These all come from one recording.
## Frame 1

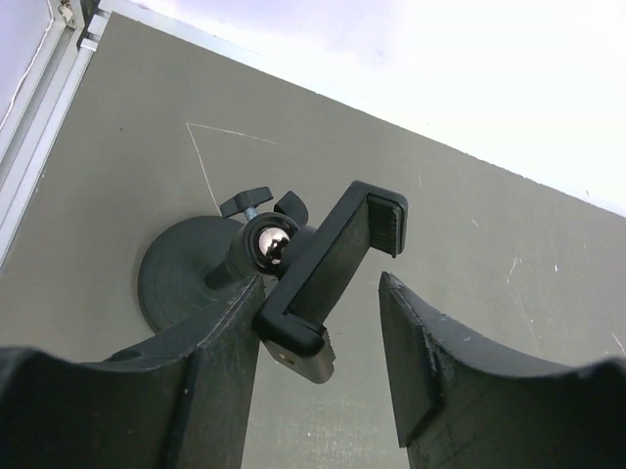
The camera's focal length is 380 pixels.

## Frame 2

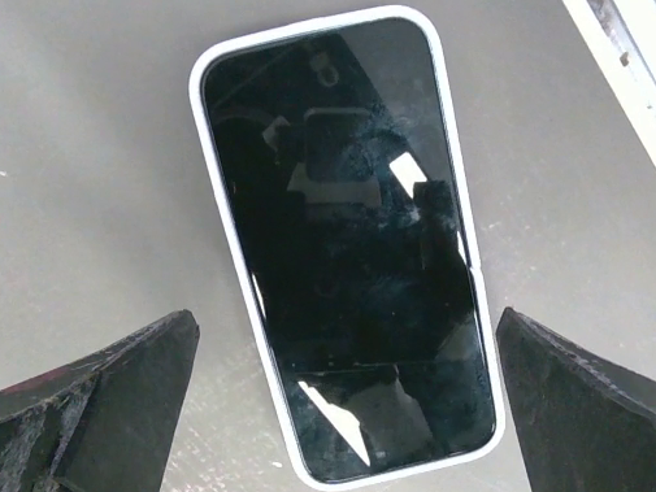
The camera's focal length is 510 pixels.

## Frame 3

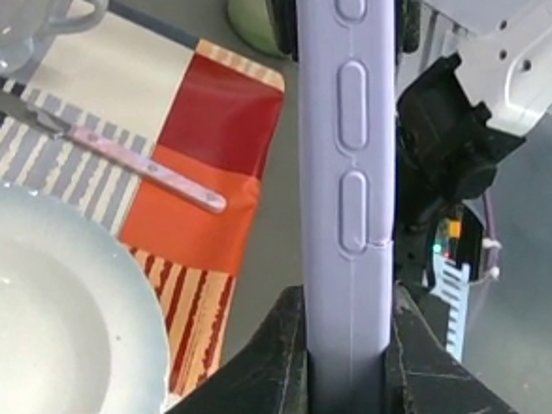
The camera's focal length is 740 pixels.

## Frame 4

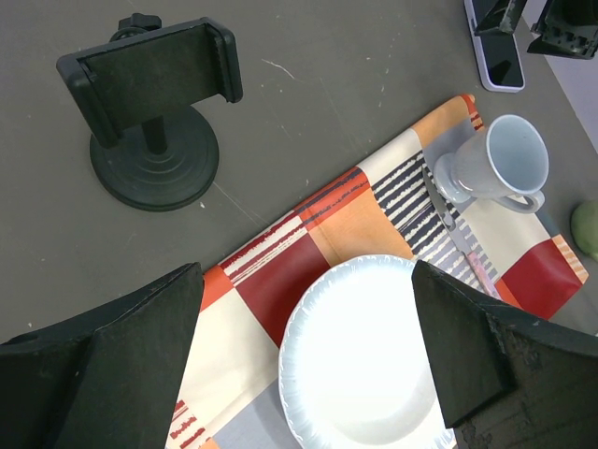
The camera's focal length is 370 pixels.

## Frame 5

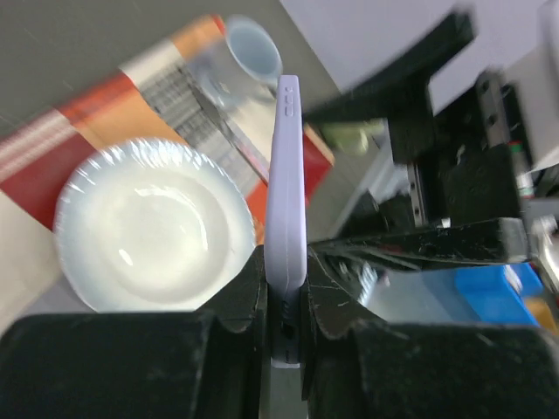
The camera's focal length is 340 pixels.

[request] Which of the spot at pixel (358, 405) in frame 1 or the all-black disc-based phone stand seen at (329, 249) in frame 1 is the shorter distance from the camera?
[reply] The all-black disc-based phone stand seen at (329, 249) in frame 1 is the nearer one.
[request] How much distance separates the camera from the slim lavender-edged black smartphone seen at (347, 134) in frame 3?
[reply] About 0.094 meters.
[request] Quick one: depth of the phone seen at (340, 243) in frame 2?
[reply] Depth: 0.164 meters.
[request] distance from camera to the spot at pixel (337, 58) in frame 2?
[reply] Around 0.155 meters.
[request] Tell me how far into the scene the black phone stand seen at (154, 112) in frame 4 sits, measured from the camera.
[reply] The depth is 0.174 meters.
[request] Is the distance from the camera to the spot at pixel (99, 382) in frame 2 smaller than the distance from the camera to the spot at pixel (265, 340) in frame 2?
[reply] Yes.
